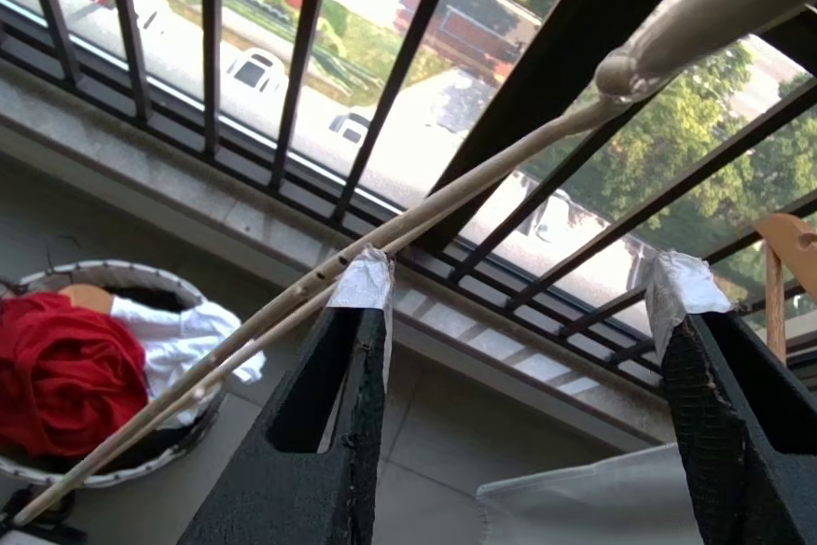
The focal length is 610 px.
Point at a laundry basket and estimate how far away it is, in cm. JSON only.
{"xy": [138, 282], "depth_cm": 101.9}
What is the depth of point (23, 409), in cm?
84.0
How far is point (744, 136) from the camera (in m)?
0.70
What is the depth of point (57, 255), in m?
1.27
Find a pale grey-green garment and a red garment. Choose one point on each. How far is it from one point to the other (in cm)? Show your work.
Pale grey-green garment: at (589, 541), depth ≈ 73.2 cm
Red garment: at (59, 392), depth ≈ 85.4 cm
Difference in the image plane ≈ 74.8 cm
Depth difference = 85.4 - 73.2 = 12.2 cm
Total distance = √(difference in the image plane² + depth difference²) = √(74.8² + 12.2²) = 75.8 cm
